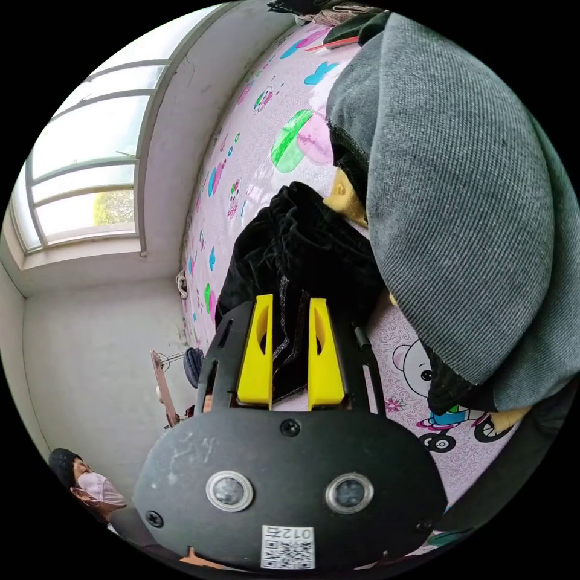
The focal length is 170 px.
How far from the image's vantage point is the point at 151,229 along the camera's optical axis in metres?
1.625

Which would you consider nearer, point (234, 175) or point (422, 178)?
point (422, 178)

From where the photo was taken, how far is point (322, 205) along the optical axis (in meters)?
0.291

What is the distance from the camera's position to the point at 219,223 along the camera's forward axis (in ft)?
2.653

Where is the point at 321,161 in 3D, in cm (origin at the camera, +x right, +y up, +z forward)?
(6.4, 29.5, 29.7)

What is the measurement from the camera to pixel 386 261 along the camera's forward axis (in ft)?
0.405

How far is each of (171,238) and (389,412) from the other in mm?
2763

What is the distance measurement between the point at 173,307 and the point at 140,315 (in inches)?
24.59

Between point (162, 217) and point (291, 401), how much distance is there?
2.328 metres

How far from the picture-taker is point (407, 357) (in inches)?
8.64

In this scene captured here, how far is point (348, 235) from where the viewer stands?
10.35 inches

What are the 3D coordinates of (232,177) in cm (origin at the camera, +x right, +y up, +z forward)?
(-27.8, 56.6, 65.6)

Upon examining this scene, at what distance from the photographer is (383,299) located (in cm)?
24.6

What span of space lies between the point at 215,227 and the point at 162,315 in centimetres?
248.3

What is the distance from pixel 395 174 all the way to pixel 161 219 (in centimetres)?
241.0

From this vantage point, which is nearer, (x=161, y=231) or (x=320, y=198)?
(x=320, y=198)

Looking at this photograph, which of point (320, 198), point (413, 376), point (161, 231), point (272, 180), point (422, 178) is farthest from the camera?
point (161, 231)

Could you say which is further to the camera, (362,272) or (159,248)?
(159,248)

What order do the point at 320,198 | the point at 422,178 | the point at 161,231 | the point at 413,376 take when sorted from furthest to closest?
the point at 161,231, the point at 320,198, the point at 413,376, the point at 422,178

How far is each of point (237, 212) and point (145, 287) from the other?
9.704ft

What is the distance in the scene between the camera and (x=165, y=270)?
2470mm

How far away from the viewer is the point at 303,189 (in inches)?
12.02

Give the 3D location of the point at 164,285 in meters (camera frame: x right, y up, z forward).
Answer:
(-2.346, 0.223, 2.615)
